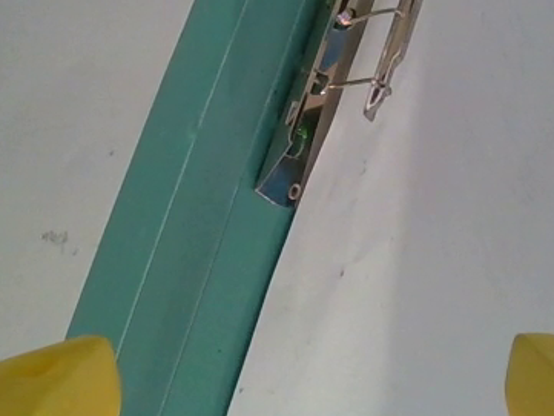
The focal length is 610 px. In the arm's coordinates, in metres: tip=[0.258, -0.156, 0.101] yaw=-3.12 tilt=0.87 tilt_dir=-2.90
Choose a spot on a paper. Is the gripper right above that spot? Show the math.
Paper: pixel (459, 226)
Spot straight below the gripper: (50, 223)
Error right in the picture ≈ 0.210 m
Error up in the picture ≈ -0.072 m
Picture right, in the arm's axes = (cos(yaw), sin(yaw)) = (cos(-3.12), sin(-3.12)) = (-1.000, -0.022)
Picture up, in the arm's axes = (-sin(yaw), cos(yaw)) = (0.022, -1.000)
Move = error right × picture right + error up × picture up = 0.210 × (-1.000, -0.022) + (-0.072) × (0.022, -1.000) = (-0.212, 0.067) m
New position = tip + move = (0.258, -0.156) + (-0.212, 0.067) = (0.046, -0.089) m
Length of the move = √((-0.212)² + 0.067²) = 0.222 m
Lined up (within 0.02 m)? 0.222 ≥ 0.02, so no
